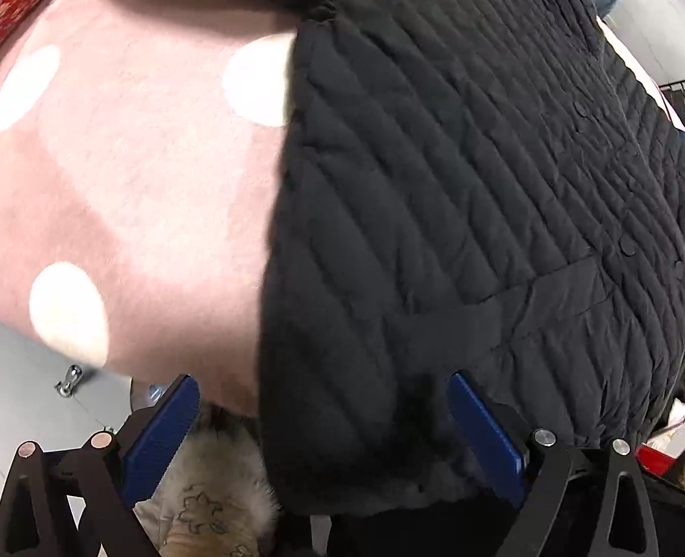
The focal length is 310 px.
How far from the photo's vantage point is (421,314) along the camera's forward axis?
0.141 meters

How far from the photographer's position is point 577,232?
0.557 feet

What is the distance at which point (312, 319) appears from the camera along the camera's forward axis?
5.18 inches

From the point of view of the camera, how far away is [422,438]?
0.142 metres

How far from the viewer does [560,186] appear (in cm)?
16.6

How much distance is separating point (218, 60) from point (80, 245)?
129mm

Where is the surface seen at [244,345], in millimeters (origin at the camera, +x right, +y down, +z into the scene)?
(-49, 33, 147)

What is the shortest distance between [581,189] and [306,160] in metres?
0.198

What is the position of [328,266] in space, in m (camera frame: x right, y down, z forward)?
(-0.006, -0.005, 0.132)

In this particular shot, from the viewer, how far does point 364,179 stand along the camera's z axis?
0.441 feet

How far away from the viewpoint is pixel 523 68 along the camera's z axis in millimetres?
162

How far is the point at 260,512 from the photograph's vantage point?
10.64 inches

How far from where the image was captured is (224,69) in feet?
0.450

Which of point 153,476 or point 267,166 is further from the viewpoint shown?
point 267,166

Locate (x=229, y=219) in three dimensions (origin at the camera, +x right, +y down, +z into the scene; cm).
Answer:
(-5.4, -2.9, 14.3)

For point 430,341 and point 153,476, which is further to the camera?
point 430,341

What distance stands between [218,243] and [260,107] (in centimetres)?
7.6

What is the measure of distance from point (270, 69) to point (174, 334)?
153 millimetres

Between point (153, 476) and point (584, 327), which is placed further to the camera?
point (584, 327)

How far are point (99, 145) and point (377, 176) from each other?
0.150m

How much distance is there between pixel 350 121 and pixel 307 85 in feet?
0.096
